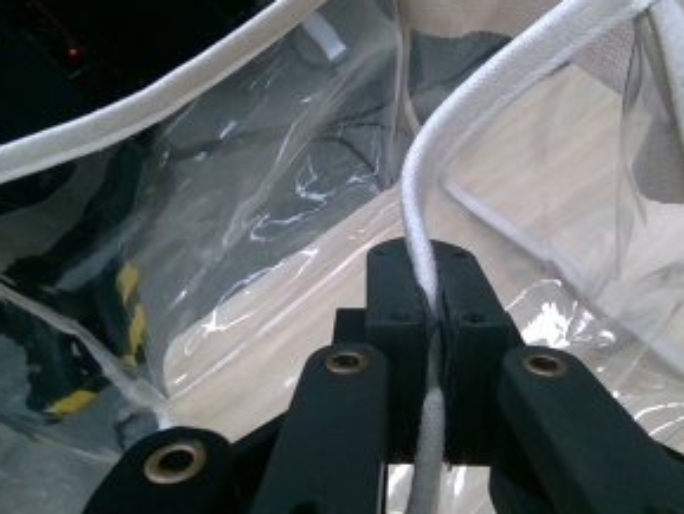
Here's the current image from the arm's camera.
Q1. Estimate how far from the lens the spot at pixel (545, 363) is.
A1. Depth: 7.3cm.

Q2. Estimate how far from the lens the spot at pixel (507, 290) is.
A2. Depth: 29.1cm.

Q3. Estimate how far from the lens the spot at pixel (237, 420) is.
A3. Depth: 31.8cm.

Q4. Estimate how far from the lens the spot at pixel (155, 368) is.
A4. Depth: 36.0cm.

Q5. Estimate how far from the lens the spot at pixel (562, 133) is.
A5. Depth: 33.2cm.

Q6. Estimate how far from the lens the spot at pixel (379, 328) is.
A6. Depth: 8.1cm.

